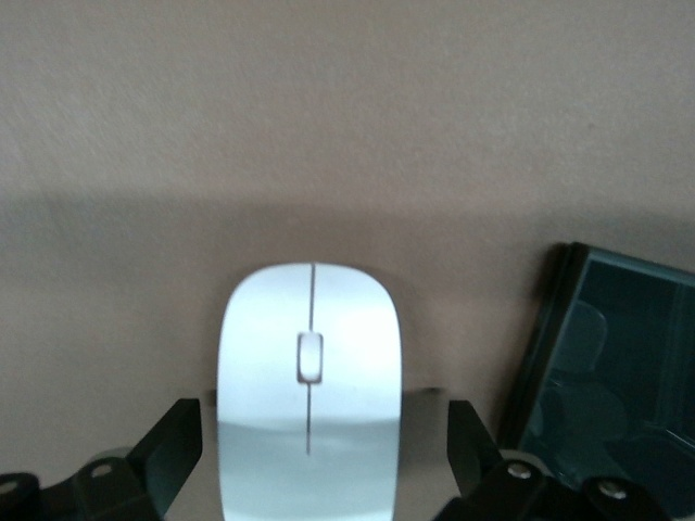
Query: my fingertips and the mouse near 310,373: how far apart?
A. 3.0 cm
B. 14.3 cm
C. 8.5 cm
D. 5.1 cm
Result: D
